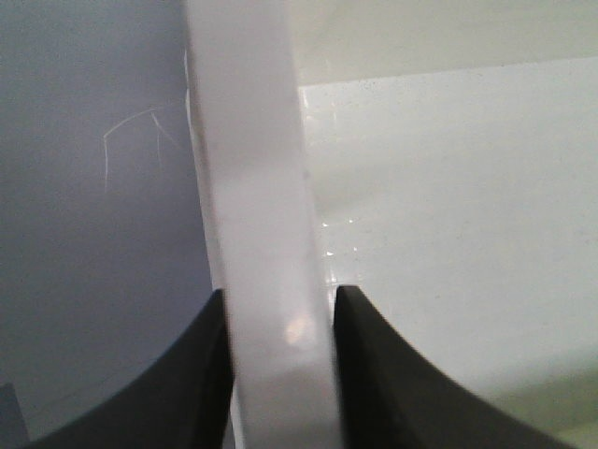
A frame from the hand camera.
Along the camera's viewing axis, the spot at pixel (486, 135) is 31.3 cm out.
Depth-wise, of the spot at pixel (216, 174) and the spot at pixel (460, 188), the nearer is the spot at pixel (216, 174).
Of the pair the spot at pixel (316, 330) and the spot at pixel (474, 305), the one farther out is the spot at pixel (474, 305).
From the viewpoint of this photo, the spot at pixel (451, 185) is 30.5 cm away.
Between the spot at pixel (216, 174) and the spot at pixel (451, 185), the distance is 25.3 cm.
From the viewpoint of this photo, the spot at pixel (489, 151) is 31.3 cm away.
